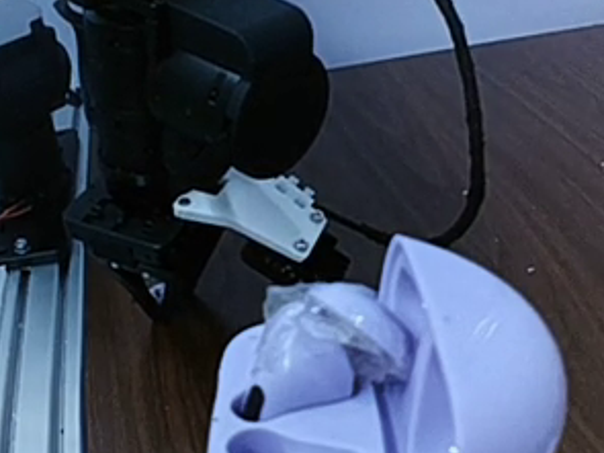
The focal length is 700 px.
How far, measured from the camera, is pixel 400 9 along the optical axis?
76.0cm

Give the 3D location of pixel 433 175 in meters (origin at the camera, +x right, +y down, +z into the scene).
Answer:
(0.104, -0.039, 0.543)

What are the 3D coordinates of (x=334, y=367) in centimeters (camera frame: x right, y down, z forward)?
(0.4, 1.7, 8.1)

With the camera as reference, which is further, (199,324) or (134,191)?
(199,324)

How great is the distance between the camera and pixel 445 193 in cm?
52.2

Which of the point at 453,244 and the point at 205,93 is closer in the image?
the point at 205,93

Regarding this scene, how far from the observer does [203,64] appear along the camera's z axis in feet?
0.89

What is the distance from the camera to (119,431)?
360 millimetres

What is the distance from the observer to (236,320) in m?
0.43

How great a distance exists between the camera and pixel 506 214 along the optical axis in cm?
49.3

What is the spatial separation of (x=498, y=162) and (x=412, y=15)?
11.51 inches

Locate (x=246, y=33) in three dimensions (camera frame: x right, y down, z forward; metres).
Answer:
(-0.021, -0.072, 0.252)

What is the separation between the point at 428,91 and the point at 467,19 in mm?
197

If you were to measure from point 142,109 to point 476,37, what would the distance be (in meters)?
0.61

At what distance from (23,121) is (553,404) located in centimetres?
48.7

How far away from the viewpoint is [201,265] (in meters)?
0.39

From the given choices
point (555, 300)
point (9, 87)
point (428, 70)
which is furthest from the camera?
point (428, 70)

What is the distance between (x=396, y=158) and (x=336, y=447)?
1.658ft

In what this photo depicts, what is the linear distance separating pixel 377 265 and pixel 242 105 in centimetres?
22.6

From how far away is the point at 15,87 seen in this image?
0.46 metres

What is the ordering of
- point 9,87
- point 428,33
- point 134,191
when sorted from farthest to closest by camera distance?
point 428,33 → point 9,87 → point 134,191

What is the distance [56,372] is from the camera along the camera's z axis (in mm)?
395
